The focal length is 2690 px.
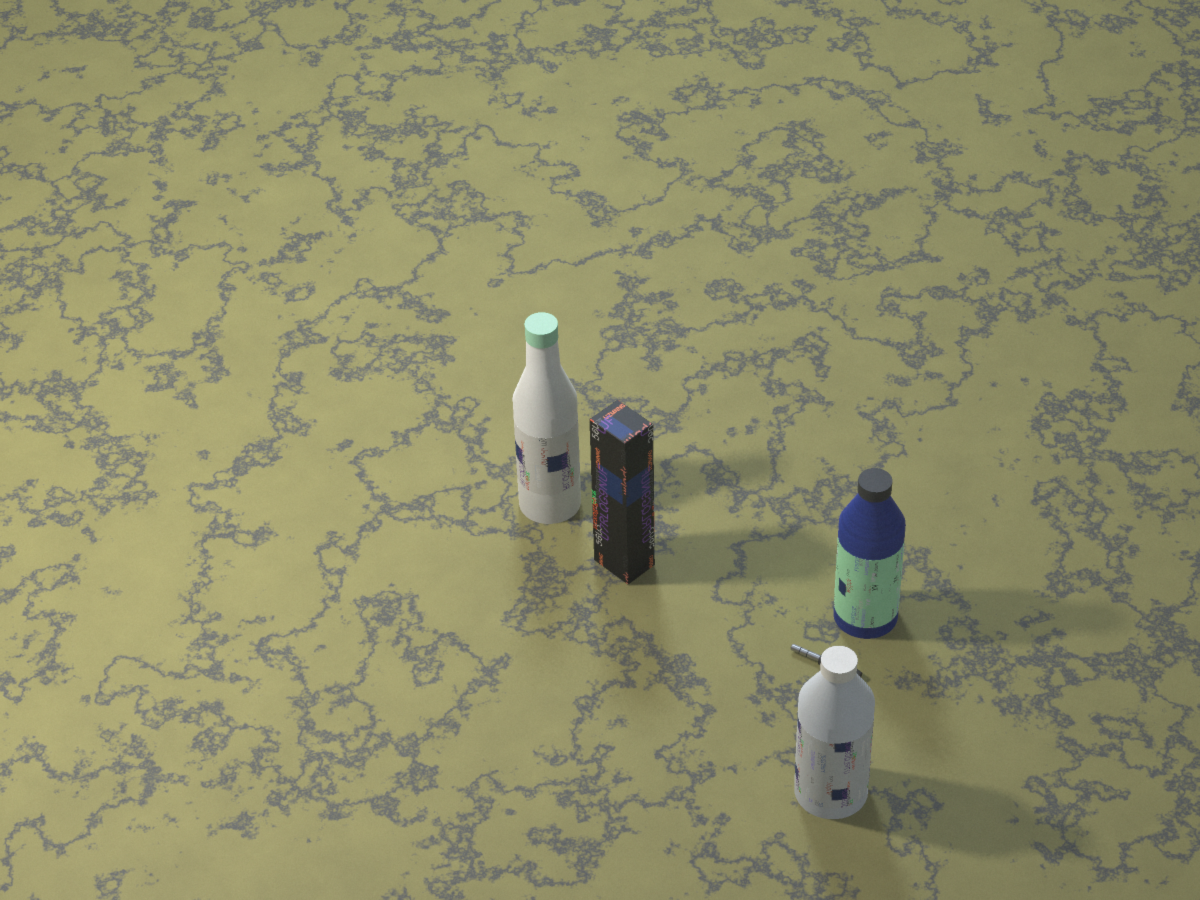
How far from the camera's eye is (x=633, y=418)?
94.66 inches

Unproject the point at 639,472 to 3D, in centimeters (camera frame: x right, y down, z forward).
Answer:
(3.6, 2.0, 242.5)

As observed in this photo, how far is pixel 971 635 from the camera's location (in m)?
2.46

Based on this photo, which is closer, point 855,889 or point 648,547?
point 855,889

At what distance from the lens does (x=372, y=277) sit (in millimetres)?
2833

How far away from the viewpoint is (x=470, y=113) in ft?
9.94

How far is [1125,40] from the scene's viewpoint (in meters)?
3.10

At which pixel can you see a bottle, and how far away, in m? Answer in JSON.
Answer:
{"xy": [869, 559], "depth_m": 2.385}

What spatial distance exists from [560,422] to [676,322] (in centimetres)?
33.0

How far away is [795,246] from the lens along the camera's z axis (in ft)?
9.36

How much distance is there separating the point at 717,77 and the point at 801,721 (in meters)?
1.04

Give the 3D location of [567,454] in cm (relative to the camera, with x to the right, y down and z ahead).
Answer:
(-3.0, 0.4, 251.6)

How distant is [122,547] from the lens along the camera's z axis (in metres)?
2.56

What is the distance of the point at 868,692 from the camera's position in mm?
2244

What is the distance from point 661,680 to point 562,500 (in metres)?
0.22

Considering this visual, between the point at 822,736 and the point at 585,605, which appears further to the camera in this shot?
the point at 585,605

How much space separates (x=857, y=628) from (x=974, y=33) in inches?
37.33

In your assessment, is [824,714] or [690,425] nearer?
[824,714]
